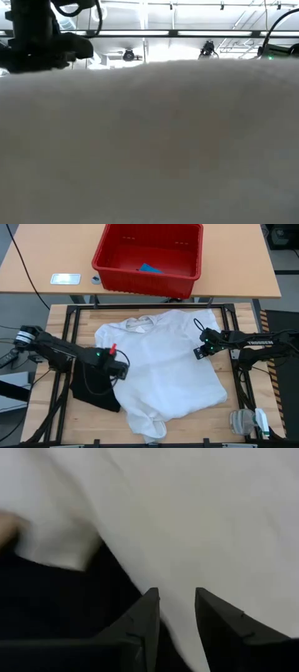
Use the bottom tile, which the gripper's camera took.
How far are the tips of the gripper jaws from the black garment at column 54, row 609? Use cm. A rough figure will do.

14 centimeters

